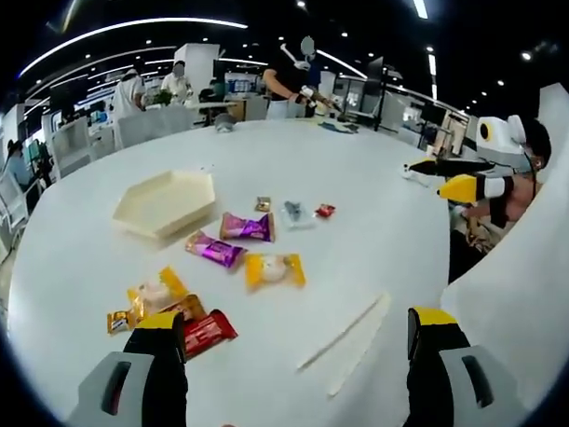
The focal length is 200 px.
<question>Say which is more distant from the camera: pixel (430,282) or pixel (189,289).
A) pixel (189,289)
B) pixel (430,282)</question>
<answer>B)</answer>
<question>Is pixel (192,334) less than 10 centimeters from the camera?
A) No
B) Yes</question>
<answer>A)</answer>
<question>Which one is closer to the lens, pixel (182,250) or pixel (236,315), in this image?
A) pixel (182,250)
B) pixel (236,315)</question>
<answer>B)</answer>
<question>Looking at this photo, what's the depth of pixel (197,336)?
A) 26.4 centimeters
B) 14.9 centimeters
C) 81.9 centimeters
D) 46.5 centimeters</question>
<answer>B)</answer>
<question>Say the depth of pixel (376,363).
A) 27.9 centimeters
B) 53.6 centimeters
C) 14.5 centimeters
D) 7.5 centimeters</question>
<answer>C)</answer>
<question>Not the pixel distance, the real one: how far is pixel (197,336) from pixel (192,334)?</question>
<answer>0.6 centimeters</answer>
